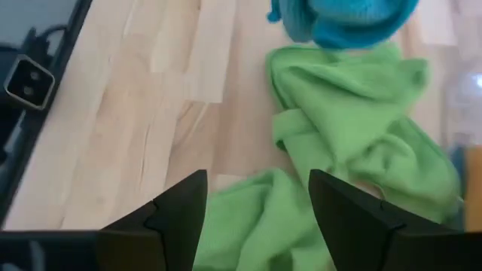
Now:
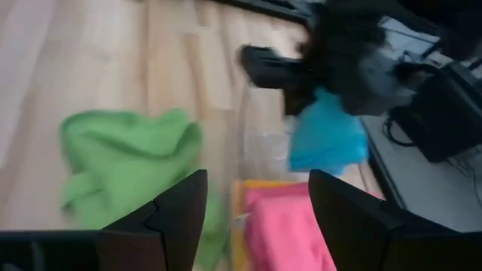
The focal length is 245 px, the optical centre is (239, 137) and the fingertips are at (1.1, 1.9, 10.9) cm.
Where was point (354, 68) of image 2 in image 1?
out of view
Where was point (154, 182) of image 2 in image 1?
[372, 125]
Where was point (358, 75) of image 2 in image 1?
out of view
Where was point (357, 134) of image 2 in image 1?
out of view
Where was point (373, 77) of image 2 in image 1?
out of view
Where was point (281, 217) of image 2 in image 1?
out of view
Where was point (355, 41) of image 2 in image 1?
out of view
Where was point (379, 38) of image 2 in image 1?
out of view
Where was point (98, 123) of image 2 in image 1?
[299, 57]
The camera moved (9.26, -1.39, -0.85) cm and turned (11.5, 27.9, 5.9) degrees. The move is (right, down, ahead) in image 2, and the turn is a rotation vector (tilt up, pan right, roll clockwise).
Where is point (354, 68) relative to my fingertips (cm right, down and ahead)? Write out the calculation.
Match in image 1: out of view, so can't triangulate
Estimated depth ≈ 21.0 cm
Right of the camera = (x - centre x) · depth / focal length = (354 - 239) · 21.0 / 245 = 9.9 cm
Down from the camera = (y - centre y) · depth / focal length = (68 - 137) · 21.0 / 245 = -5.9 cm
From the fingertips = (right, down, depth) - fingertips = (9.9, -5.9, 21.0) - (1.1, 1.9, 10.9) = (8.8, -7.8, 10.1) cm
Is that point where the fingertips would close? no
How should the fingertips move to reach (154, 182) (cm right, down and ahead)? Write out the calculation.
Match in image 1: (372, 125)
Lens distortion: small
With the camera's turn undone = (372, 125) rotated by (-11.5, -27.9, -5.9) degrees = (243, 167)
Shift in x = 243 - 154 = 89 px
Pixels from centre = 243 - 239 = 4 px
Depth = (focal length · move right - pixels from centre · move ahead) / shift = (245 · 9.26 - 4 · (-0.85)) / 89 = (2268.7 - (-3.4)) / 89 = 2272.1 / 89 = 25.5 cm
Right of the camera = (x - centre x) · depth / focal length = (154 - 239) · 25.5 / 245 = -8.8 cm
Down from the camera = (y - centre y) · depth / focal length = (182 - 137) · 25.5 / 245 = 4.7 cm
From the fingertips = (right, down, depth) - fingertips = (-8.8, 4.7, 25.5) - (1.1, 1.9, 10.9) = (-9.9, 2.8, 14.6) cm
Is that point where the fingertips would close? no
